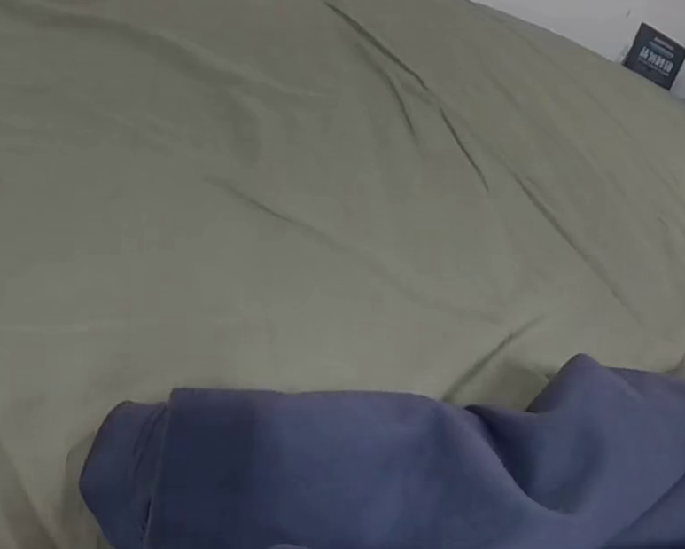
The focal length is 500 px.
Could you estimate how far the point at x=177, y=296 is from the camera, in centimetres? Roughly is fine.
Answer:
About 19 centimetres
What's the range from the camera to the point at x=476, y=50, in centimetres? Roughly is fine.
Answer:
About 58 centimetres
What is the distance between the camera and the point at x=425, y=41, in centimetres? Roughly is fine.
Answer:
About 55 centimetres
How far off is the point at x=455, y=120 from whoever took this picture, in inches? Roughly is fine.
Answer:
About 15 inches
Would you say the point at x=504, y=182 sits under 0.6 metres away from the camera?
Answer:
Yes
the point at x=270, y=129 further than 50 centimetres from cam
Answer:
No
